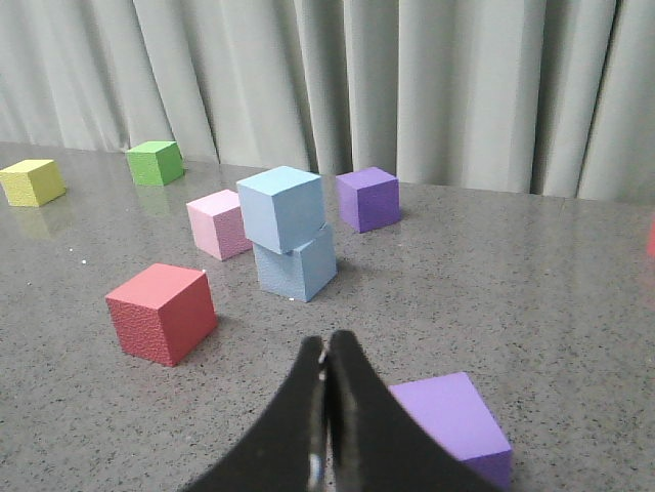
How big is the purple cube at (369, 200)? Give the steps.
Physical span ≈ 8.1 cm
Opposite edges: (365, 169), (373, 229)
Span in pixels = √((373 − 365)² + (229 − 169)²) = 61 px
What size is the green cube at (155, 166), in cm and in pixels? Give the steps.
Physical span ≈ 7.5 cm
Opposite edges: (155, 141), (155, 185)
Span in pixels = 185 − 141 = 44 px
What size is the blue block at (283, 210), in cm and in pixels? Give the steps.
Physical span ≈ 8.5 cm
Opposite edges: (276, 168), (290, 250)
Span in pixels = √((290 − 276)² + (250 − 168)²) = 83 px
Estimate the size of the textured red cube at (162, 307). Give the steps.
Physical span ≈ 9.0 cm
Opposite edges: (149, 268), (180, 360)
Span in pixels = √((180 − 149)² + (360 − 268)²) = 97 px
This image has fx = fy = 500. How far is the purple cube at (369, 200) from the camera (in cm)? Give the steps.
Distance = focal length × physical span / span in pixels = 500 × 8.1 / 61 = 66.4 cm
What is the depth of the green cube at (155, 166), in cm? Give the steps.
Distance = focal length × physical span / span in pixels = 500 × 7.5 / 44 = 85.2 cm
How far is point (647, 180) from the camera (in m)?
0.646
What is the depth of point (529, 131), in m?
0.673
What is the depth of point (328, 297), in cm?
50.9
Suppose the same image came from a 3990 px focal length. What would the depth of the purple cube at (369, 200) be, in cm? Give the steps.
Distance = focal length × physical span / span in pixels = 3990 × 8.1 / 61 = 529.8 cm
